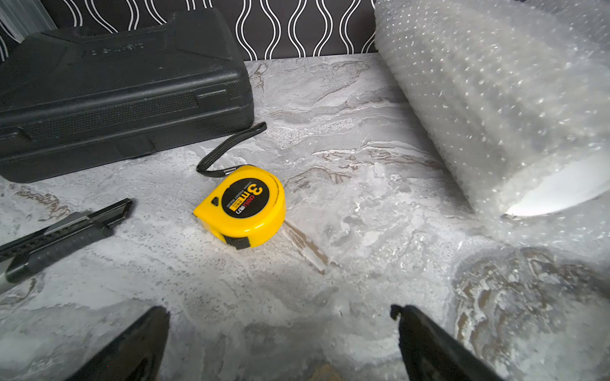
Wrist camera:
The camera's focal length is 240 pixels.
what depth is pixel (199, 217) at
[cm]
15.8

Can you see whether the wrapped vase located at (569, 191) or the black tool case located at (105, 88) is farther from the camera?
black tool case

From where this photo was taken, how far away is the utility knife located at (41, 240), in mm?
160

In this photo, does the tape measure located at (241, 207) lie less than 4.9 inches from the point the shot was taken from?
no

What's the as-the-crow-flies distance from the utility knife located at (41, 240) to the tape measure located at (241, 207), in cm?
15.2

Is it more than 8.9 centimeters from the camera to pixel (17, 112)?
yes

